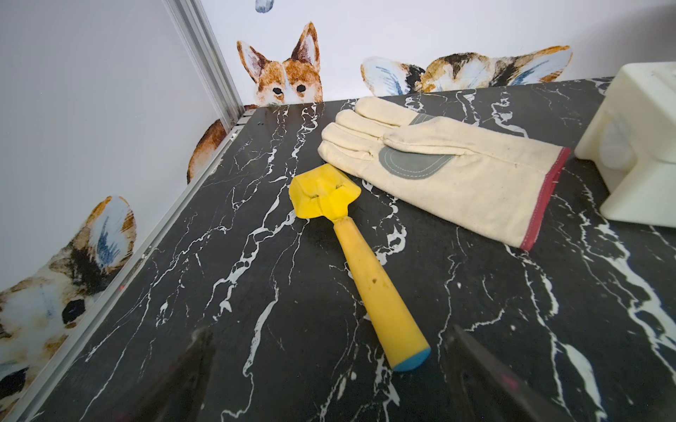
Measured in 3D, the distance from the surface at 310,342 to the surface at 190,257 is 15 cm.
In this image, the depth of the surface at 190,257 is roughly 23 cm.
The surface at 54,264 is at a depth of 23 cm.
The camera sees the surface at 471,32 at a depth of 33 cm.
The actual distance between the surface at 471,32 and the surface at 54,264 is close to 56 cm.
